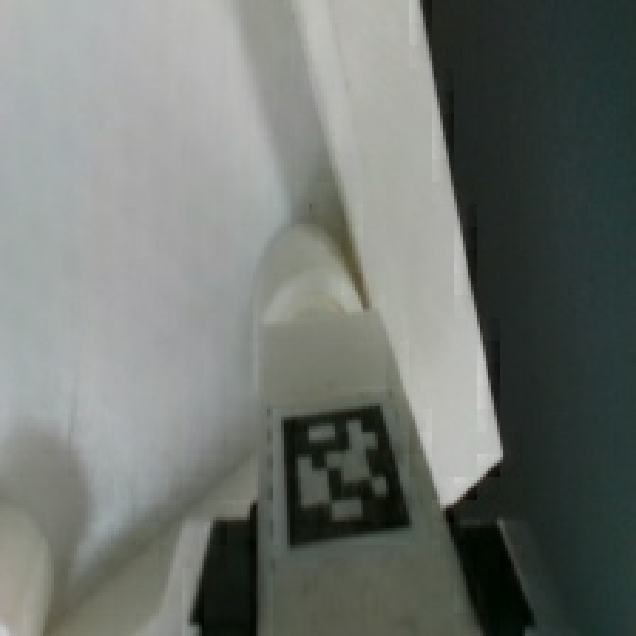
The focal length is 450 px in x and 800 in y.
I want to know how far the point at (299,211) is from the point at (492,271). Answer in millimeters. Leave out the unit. 70
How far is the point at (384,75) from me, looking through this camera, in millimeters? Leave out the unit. 113
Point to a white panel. (143,256)
